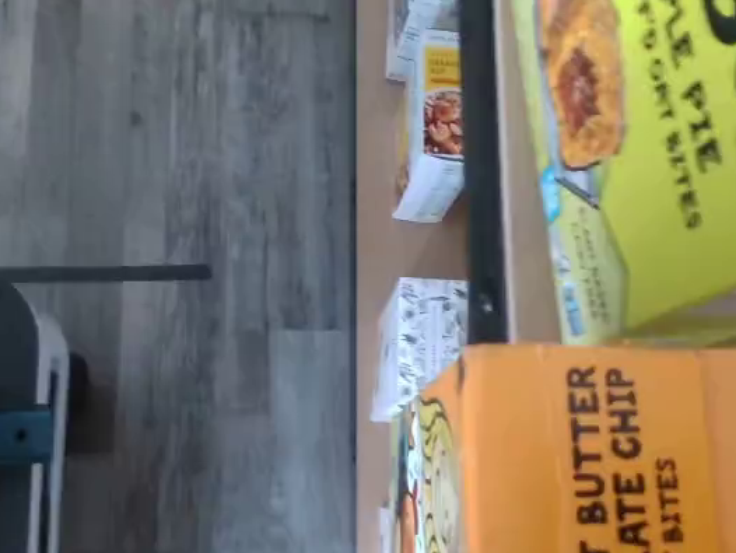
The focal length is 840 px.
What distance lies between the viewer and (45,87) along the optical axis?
106.4cm

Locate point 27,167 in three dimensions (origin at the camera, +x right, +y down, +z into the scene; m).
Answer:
(-0.408, -0.130, 1.036)

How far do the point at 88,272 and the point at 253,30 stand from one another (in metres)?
0.376

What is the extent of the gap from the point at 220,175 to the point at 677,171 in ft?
2.908

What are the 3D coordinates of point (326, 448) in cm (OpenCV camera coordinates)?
(-4.8, 20.1, 98.5)

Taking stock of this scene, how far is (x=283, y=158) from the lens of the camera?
107.0 centimetres

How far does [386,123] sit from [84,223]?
0.380 meters

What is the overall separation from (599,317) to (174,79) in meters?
0.914

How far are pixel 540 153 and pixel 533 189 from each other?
0.047ft

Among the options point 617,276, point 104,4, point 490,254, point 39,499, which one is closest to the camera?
point 617,276

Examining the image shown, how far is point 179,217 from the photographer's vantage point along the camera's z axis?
1.037 m

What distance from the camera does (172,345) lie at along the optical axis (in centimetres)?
99.8

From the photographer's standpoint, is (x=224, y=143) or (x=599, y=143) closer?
(x=599, y=143)

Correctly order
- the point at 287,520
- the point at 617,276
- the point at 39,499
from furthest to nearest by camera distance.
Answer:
the point at 287,520 → the point at 39,499 → the point at 617,276

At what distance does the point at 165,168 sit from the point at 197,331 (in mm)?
207

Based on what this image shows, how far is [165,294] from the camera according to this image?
1012mm

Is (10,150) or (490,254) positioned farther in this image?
(10,150)

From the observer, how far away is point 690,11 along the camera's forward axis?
0.204m

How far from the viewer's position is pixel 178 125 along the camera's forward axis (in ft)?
3.502

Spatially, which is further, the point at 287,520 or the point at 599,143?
the point at 287,520

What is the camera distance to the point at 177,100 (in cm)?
107.6

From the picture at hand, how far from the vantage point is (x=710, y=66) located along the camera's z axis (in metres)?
0.198

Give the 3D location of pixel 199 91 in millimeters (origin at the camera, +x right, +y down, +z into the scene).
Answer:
(-212, -233, 1081)
